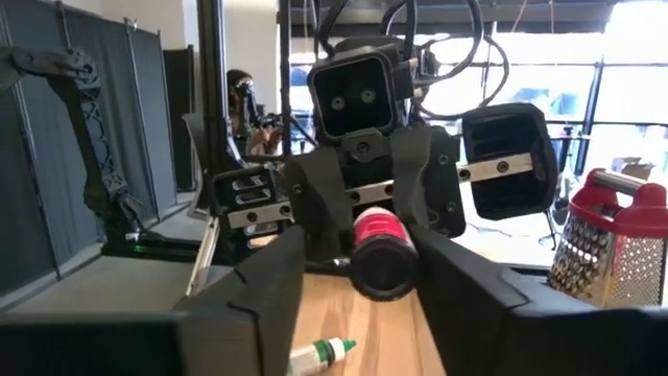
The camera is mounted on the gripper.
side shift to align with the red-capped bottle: Right: 0.003 meters.
